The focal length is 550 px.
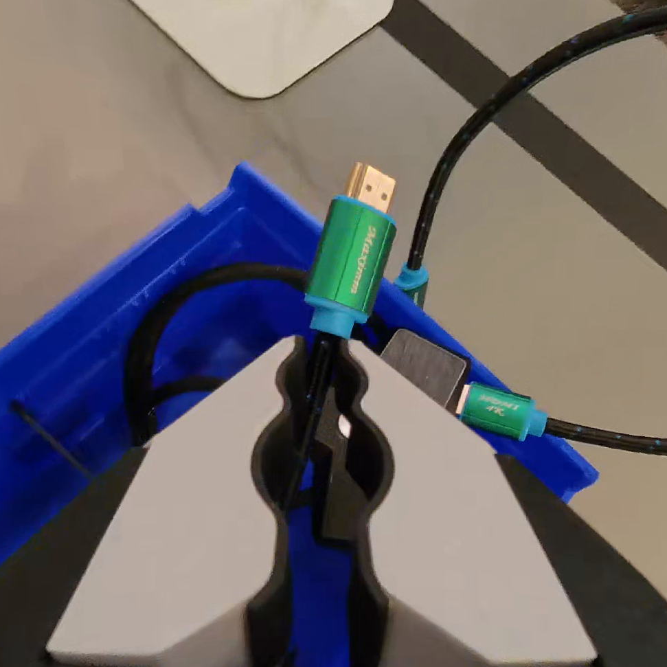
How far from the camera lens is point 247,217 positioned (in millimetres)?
283

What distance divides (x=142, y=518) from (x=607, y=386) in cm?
36.5

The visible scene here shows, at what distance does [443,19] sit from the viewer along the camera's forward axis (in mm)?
471

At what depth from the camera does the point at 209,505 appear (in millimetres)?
81

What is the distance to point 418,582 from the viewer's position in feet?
0.23

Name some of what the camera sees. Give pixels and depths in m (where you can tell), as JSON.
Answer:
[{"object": "small dark switch", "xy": [426, 368], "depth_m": 0.198}, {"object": "braided black HDMI cable", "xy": [315, 425]}]

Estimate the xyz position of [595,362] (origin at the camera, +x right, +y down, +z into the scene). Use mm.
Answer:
(178, 22, 380)

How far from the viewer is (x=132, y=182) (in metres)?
0.36

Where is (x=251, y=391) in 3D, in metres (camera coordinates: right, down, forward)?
(-0.016, 0.012, 0.109)

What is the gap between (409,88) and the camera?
0.44 metres

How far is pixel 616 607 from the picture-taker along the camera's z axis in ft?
0.22

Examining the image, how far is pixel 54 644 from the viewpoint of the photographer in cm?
6.0
